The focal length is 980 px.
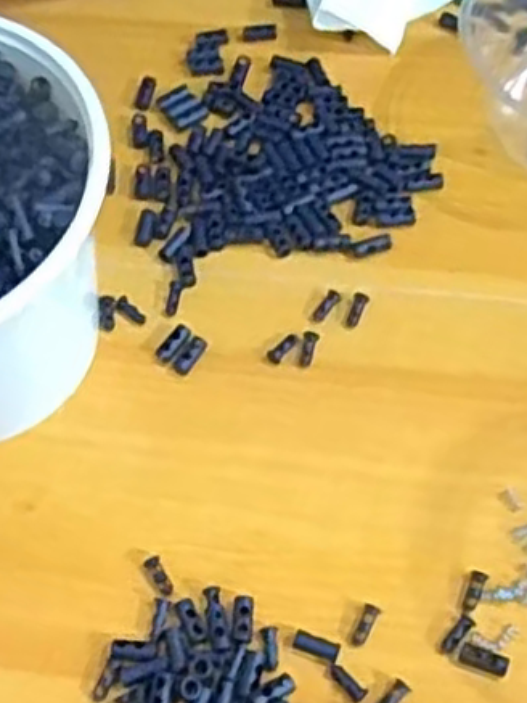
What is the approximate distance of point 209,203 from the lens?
1.597 ft

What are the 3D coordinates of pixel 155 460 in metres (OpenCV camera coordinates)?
(-0.047, 0.047, 0.422)

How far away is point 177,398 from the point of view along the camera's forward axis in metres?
0.438

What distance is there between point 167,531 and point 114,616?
0.041 m

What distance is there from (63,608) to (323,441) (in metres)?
0.130

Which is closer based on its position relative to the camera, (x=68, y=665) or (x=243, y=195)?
(x=68, y=665)

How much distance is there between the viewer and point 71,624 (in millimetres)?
386

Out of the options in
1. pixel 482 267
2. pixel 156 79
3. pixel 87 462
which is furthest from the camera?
pixel 156 79

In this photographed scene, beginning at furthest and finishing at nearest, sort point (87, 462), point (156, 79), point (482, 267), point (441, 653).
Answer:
point (156, 79) → point (482, 267) → point (87, 462) → point (441, 653)

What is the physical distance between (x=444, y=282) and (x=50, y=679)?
0.248 metres

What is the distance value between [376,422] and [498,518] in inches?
2.61

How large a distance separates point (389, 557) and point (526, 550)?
55mm

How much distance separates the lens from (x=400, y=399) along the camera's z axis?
434mm

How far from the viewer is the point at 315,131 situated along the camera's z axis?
1.681 feet

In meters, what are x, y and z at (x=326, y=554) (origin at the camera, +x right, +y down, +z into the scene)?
(0.026, 0.083, 0.398)

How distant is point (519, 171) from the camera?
1.635 ft

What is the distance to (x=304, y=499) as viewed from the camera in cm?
41.1

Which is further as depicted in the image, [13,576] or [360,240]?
[360,240]

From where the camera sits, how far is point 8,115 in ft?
1.283

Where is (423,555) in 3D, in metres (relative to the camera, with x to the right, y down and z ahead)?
(0.065, 0.083, 0.396)

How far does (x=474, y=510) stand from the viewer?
40.5 centimetres

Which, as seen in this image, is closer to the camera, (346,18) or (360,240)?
(360,240)

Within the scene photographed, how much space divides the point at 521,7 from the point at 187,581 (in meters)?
0.370
